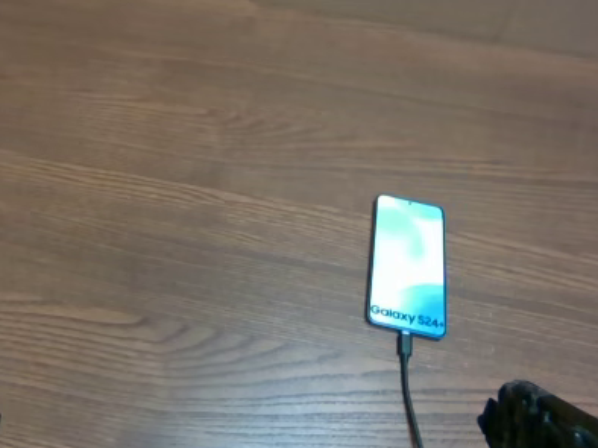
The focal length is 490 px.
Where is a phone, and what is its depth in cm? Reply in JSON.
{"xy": [409, 266], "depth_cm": 49.9}
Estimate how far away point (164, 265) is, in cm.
48.5
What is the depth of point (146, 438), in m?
0.398
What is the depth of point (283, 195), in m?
0.545
